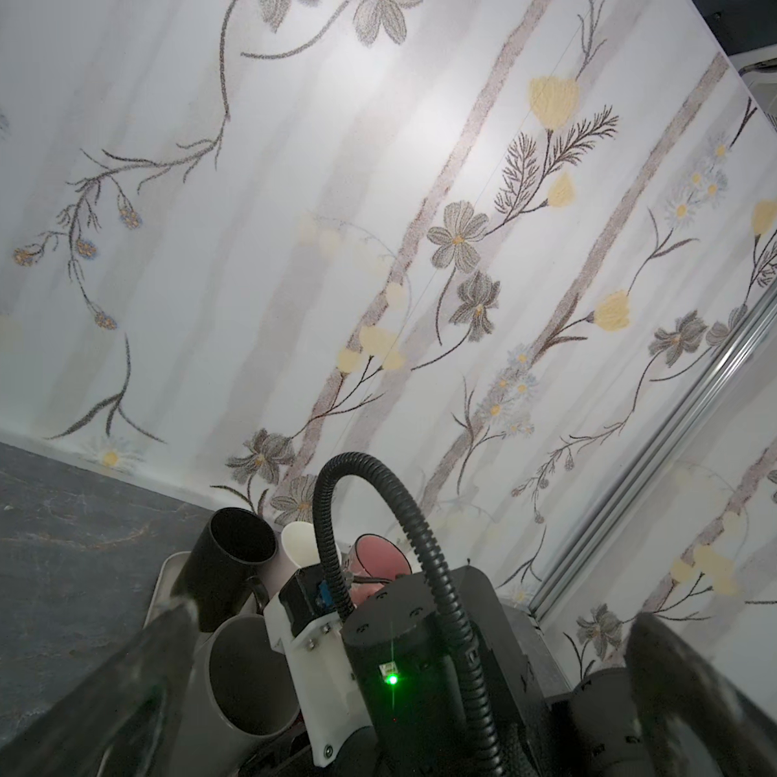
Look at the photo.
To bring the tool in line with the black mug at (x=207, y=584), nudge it left.
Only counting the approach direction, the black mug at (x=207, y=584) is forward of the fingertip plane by 0.260 meters.
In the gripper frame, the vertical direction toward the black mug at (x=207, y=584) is down.
